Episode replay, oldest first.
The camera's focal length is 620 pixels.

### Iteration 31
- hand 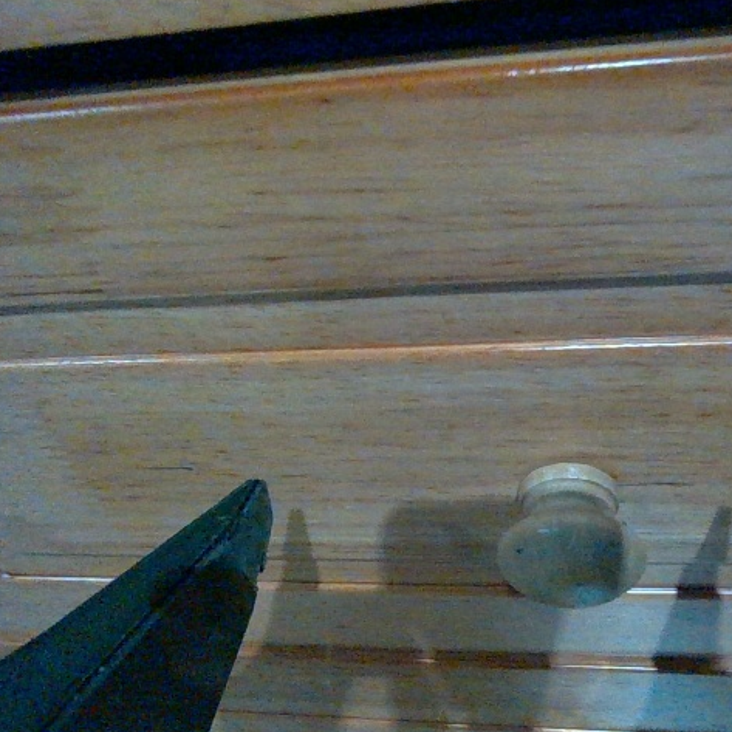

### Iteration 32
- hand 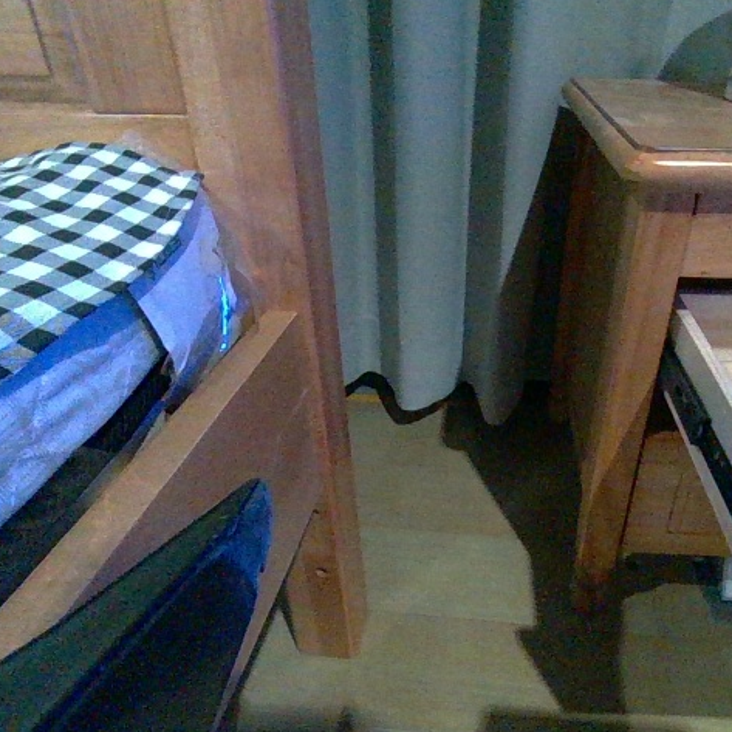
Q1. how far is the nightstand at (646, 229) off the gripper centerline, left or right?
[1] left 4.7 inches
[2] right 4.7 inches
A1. 2

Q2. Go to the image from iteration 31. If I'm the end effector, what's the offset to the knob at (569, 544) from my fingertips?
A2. Right 0.4 inches, then down 0.3 inches, then forward 0.0 inches

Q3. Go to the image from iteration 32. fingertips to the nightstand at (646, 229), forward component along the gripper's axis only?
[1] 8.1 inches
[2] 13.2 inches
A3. 2

